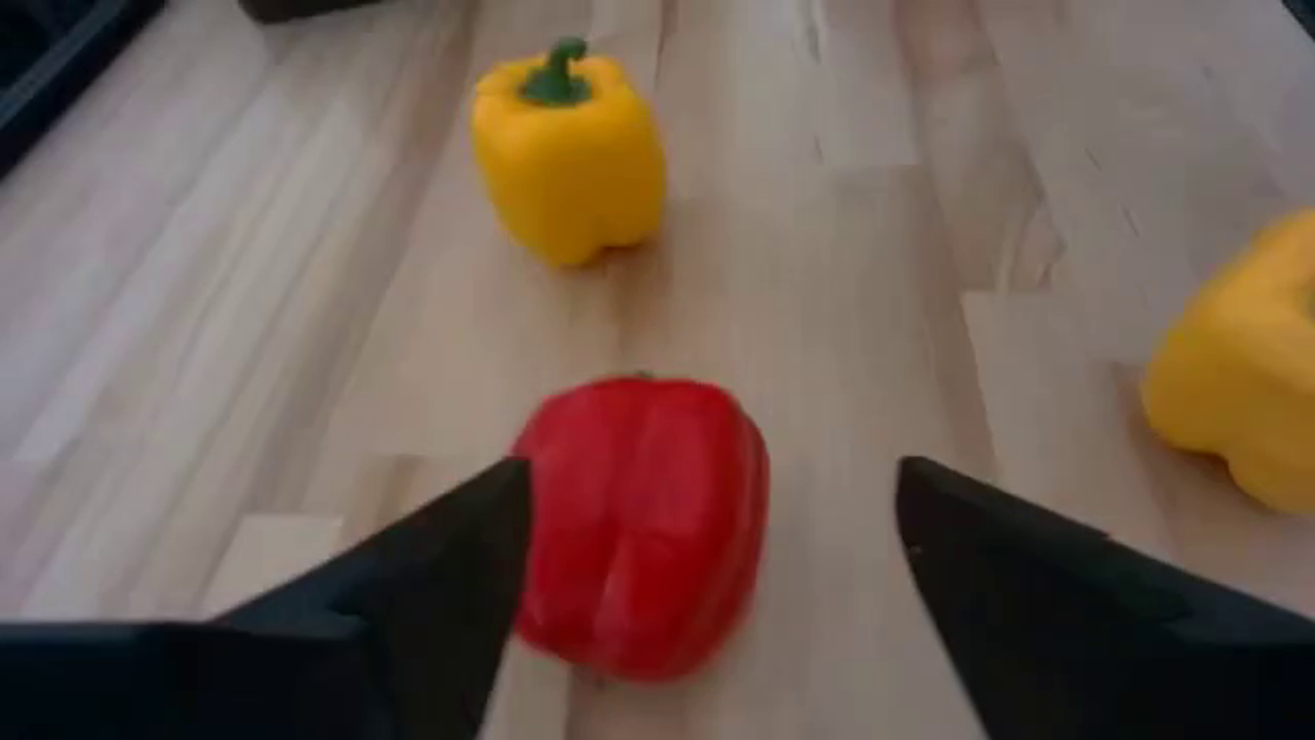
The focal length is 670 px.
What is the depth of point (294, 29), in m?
0.455
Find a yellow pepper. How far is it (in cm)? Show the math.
Position in the image: (566, 153)
Edge pixels: (483, 188), (654, 121)
Size in the image = sqrt((654 - 483)^2 + (188 - 121)^2) = 184 px
True size ≈ 7.1 cm
Depth = focal length * true size / size in the image = 670 * 7.1 / 184 = 25.9 cm
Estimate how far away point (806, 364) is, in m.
0.259
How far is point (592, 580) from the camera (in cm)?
15.9
